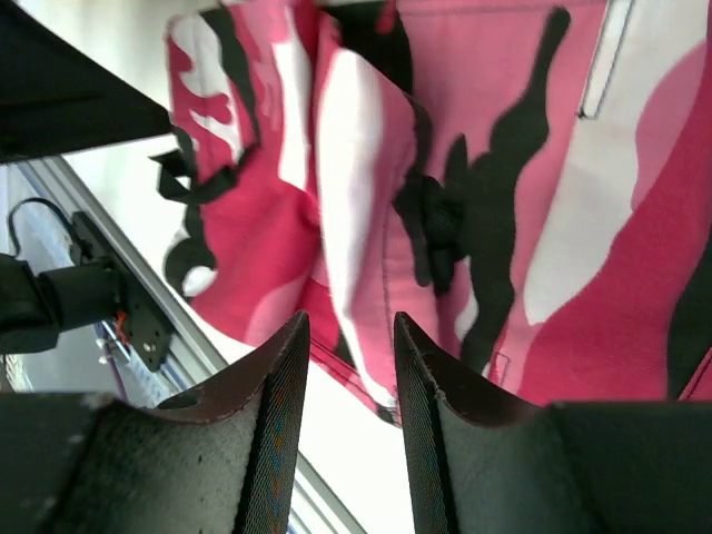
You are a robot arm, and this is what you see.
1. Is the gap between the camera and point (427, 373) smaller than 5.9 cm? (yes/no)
no
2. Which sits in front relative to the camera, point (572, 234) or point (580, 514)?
Of the two, point (572, 234) and point (580, 514), the one nearest the camera is point (580, 514).
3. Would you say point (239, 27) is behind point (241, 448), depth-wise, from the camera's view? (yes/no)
yes
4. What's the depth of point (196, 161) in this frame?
The camera is separated from point (196, 161) by 28.4 cm.
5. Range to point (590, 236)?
The z-distance from the camera to point (590, 236) is 17.2 cm.
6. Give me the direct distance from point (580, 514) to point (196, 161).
The vector from point (580, 514) to point (196, 161) has a length of 29.3 cm.
